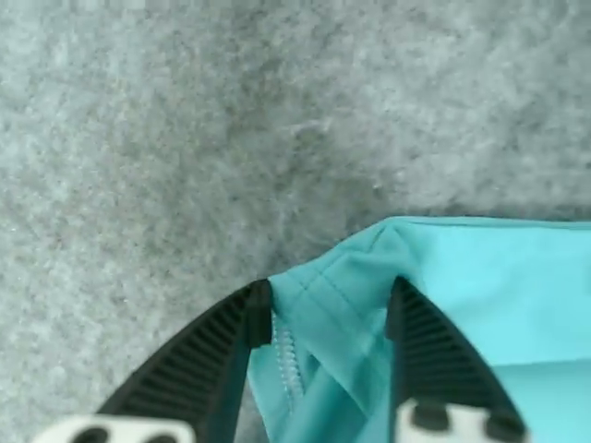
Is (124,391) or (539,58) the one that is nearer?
(124,391)

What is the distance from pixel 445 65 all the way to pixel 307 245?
0.228 feet

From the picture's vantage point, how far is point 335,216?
135 millimetres

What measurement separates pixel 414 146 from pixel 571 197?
0.158 ft

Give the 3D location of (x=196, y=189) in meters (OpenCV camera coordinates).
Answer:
(-0.033, -0.011, 0.141)

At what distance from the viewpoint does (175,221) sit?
0.469ft

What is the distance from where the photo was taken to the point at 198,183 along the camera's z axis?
0.462ft

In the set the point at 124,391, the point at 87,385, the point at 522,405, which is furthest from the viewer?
the point at 87,385

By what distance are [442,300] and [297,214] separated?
5.1cm

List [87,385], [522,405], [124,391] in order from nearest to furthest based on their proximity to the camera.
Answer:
[124,391] → [522,405] → [87,385]

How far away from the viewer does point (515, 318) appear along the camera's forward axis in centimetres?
12.1

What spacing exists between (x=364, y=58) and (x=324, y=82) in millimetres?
14

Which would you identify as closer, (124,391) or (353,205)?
(124,391)

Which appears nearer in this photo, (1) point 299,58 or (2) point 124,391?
(2) point 124,391

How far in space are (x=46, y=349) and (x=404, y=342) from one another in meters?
0.130

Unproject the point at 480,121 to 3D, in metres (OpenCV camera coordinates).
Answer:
(0.056, -0.031, 0.127)

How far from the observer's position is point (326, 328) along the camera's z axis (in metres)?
0.128

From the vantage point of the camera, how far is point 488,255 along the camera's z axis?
12.0 cm

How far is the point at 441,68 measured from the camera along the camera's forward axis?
12.7 centimetres

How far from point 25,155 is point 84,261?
0.043 m

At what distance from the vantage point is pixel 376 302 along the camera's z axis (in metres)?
0.127

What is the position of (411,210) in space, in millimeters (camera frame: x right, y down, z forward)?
(37, -4, 131)

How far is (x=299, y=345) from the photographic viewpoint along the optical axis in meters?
0.131
